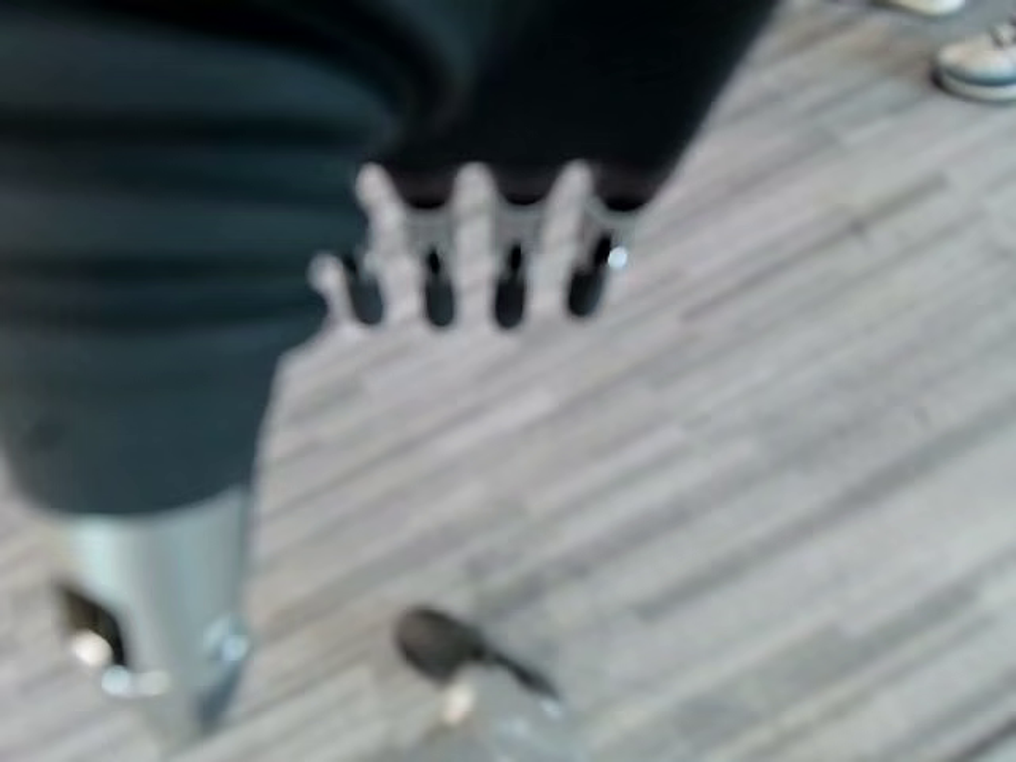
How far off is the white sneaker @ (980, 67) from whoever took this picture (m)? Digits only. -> 0.804
